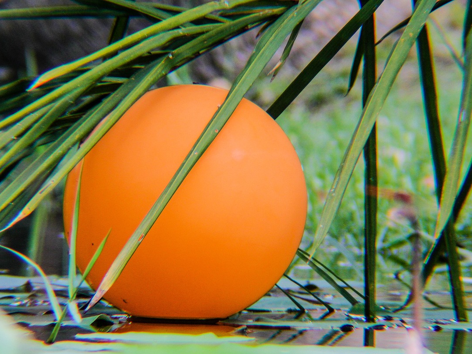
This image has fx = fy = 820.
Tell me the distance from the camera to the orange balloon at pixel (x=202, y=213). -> 82 centimeters
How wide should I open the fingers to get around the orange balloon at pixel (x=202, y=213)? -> 24 centimeters
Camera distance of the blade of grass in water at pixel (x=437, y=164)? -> 88 centimeters
